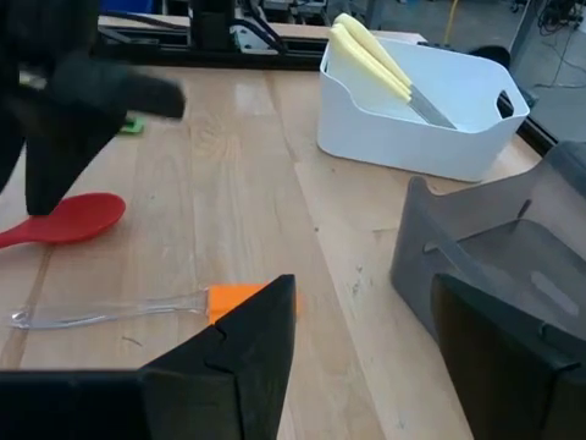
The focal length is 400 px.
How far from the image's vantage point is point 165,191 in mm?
337

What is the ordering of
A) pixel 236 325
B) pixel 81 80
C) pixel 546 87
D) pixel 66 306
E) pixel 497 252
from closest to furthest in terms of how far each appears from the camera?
pixel 236 325 → pixel 81 80 → pixel 66 306 → pixel 497 252 → pixel 546 87

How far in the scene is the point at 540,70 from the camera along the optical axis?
2.997 m

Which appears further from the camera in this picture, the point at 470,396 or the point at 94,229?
the point at 94,229

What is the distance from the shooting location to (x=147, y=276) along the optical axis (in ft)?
0.896

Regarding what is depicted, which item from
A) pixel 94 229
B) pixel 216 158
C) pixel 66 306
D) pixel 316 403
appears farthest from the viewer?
pixel 216 158

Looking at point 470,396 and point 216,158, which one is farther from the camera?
point 216,158

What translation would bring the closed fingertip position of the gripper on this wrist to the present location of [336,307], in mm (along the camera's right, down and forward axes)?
(11, 41, 161)

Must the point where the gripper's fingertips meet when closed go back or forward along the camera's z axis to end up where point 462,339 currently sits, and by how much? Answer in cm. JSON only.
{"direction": "back", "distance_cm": 2.4}

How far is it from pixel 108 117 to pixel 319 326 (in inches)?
7.16

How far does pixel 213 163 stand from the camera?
1.218ft

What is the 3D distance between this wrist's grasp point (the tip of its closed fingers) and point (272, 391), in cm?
4.0

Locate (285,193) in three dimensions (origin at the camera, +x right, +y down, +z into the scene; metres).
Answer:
(-0.006, -0.023, 0.351)

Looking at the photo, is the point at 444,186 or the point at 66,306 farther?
the point at 444,186

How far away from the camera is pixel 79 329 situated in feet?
0.792

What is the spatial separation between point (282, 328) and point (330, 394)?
0.161 metres

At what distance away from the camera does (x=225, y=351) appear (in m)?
0.064

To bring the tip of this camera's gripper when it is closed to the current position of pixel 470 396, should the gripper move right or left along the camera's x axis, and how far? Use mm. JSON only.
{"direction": "right", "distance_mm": 18}

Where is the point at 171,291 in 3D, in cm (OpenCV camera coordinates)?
(-8.0, 4.7, 26.7)

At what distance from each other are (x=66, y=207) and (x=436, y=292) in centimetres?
28.0

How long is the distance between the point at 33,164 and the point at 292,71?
1.249 ft

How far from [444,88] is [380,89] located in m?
0.100

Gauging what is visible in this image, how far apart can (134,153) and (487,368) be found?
1.183ft

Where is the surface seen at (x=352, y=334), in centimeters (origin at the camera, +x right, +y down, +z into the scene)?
(3.9, 7.4, 25.5)

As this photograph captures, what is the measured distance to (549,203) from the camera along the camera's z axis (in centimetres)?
33.6

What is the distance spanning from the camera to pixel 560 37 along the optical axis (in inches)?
133.03

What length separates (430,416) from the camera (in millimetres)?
220
